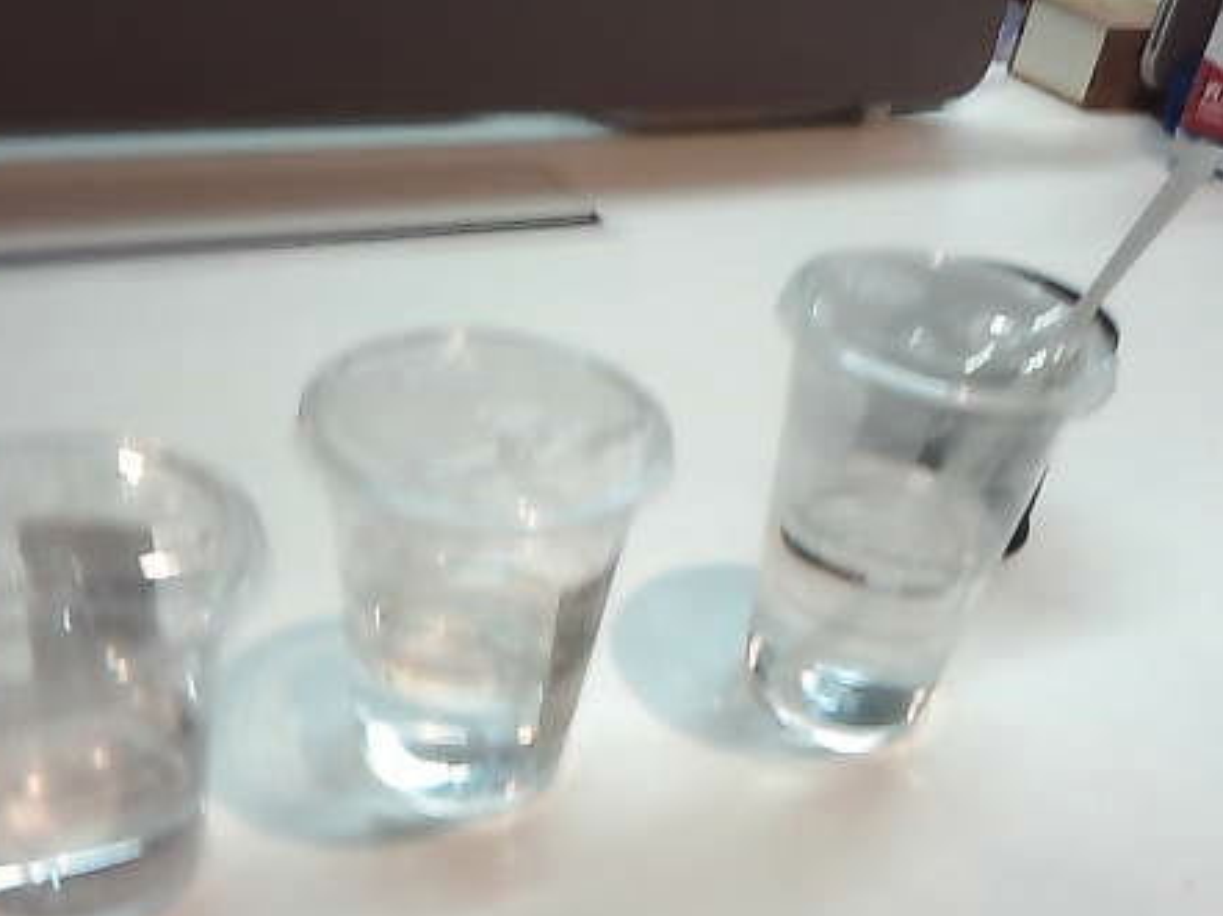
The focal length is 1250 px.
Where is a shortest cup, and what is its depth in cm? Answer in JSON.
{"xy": [493, 458], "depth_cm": 31.1}
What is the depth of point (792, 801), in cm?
39.9
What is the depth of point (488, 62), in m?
0.812
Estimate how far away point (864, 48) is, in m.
0.951
